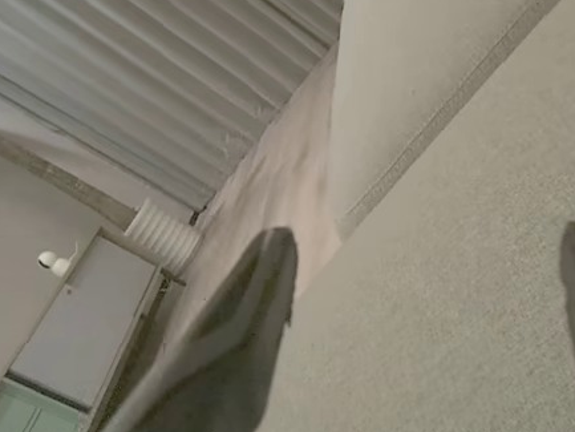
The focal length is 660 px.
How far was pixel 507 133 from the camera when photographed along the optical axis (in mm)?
340

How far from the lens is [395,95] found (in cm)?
68.4

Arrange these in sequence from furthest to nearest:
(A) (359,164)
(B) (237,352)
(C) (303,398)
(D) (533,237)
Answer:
(A) (359,164), (C) (303,398), (D) (533,237), (B) (237,352)

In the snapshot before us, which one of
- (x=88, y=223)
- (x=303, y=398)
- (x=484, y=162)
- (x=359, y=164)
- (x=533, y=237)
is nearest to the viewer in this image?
(x=533, y=237)

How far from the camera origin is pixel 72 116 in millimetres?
4346

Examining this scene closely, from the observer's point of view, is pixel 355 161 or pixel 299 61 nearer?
pixel 355 161

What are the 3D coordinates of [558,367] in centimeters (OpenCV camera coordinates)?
(9.3, 5.3, 21.4)

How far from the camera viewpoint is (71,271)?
3.068 meters

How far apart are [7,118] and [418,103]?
12.970 feet

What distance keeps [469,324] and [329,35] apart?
147.72 inches

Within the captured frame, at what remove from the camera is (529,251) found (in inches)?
10.27

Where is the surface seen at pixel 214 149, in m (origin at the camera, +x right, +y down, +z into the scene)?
(-0.448, -0.427, 4.340)

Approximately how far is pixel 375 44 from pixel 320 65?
293.1 cm

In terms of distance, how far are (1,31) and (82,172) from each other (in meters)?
0.924

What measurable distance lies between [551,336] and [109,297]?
301.4cm

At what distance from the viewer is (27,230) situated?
3.620 m

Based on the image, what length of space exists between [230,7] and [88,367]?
7.039 feet

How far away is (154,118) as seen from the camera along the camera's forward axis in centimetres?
428.9

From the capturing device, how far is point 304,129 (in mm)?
3117

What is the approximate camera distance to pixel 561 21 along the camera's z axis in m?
0.375

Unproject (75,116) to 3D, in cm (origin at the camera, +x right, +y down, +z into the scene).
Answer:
(-128.1, -62.1, 434.4)

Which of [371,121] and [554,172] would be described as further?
[371,121]

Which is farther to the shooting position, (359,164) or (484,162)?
(359,164)
